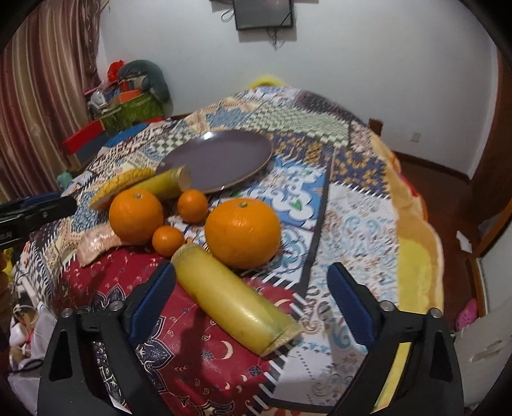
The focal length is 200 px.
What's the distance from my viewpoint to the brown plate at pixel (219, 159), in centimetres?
About 32.1 centimetres from the camera.
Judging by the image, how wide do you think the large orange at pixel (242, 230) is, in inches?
The large orange at pixel (242, 230): about 2.5 inches.
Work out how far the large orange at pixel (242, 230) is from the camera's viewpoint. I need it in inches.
Somewhere near 5.9 inches.
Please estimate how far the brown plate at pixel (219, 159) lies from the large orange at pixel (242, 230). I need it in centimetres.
20.4 centimetres
